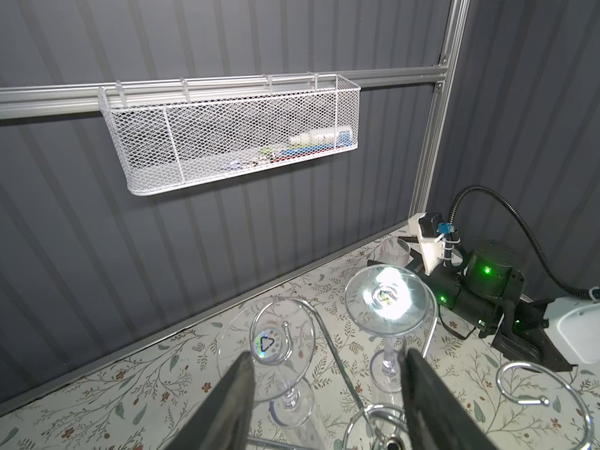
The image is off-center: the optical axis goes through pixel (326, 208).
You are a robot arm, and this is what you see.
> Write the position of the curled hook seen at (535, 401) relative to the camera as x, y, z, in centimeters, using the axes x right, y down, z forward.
(36.6, 31.2, 46.9)
